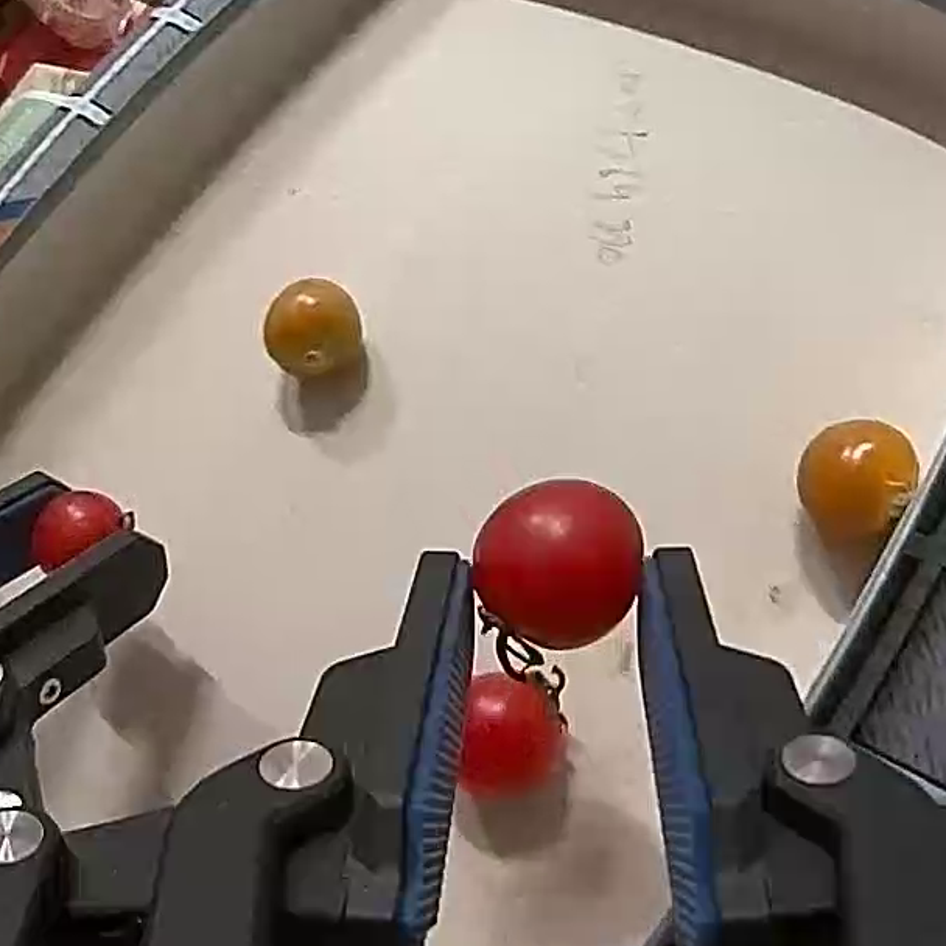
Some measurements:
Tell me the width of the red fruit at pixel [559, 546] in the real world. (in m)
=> 0.021 metres.
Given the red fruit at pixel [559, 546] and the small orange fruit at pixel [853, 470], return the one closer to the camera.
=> The red fruit.
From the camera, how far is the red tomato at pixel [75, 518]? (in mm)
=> 161 millimetres.
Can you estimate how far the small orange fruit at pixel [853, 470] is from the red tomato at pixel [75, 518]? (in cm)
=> 14.1 centimetres.
